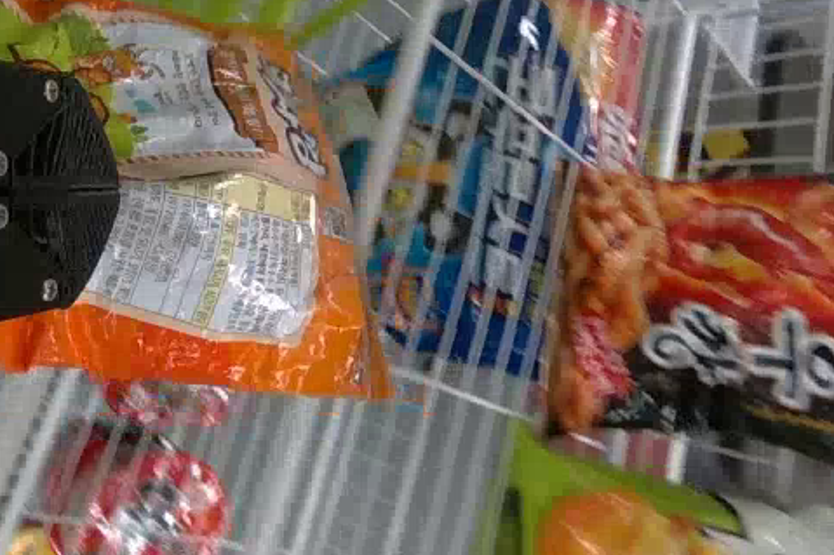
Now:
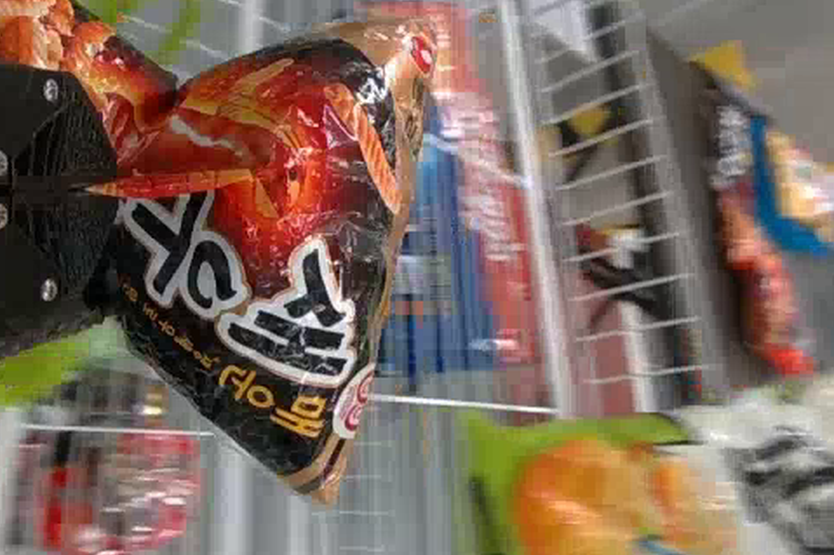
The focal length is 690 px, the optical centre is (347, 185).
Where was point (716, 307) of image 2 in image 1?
hidden
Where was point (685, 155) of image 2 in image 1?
hidden
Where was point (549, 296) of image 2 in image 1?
hidden
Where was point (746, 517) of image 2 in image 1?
out of view
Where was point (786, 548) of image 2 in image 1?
out of view
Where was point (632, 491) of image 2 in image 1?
out of view
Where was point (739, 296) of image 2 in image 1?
hidden
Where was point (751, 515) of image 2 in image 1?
out of view
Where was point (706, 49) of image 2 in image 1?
out of view
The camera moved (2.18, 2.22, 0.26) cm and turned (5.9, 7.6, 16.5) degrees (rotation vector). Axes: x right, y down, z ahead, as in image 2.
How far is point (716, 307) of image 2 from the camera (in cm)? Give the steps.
In image 1: hidden, so can't triangulate
Depth by eye ≈ 117.0 cm
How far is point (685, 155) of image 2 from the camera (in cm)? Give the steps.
In image 1: hidden, so can't triangulate
Depth by eye ≈ 130.9 cm
